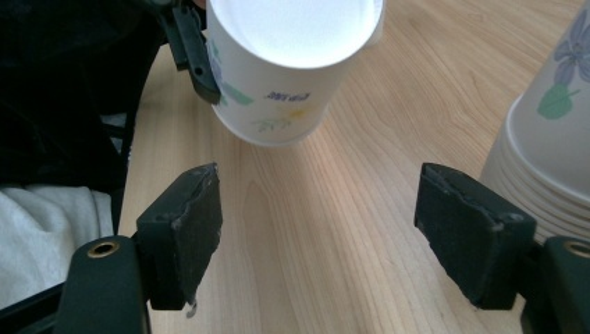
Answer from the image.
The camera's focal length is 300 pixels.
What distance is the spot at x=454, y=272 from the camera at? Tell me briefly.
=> Measured from the camera, the spot at x=454, y=272 is 0.080 m away.
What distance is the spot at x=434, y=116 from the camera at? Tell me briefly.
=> Measured from the camera, the spot at x=434, y=116 is 0.261 m away.
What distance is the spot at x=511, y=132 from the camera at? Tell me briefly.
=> Measured from the camera, the spot at x=511, y=132 is 0.125 m away.
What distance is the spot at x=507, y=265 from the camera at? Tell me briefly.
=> Measured from the camera, the spot at x=507, y=265 is 0.066 m away.
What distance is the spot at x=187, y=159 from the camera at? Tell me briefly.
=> Measured from the camera, the spot at x=187, y=159 is 0.299 m away.
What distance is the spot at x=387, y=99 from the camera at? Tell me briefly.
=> Measured from the camera, the spot at x=387, y=99 is 0.286 m away.
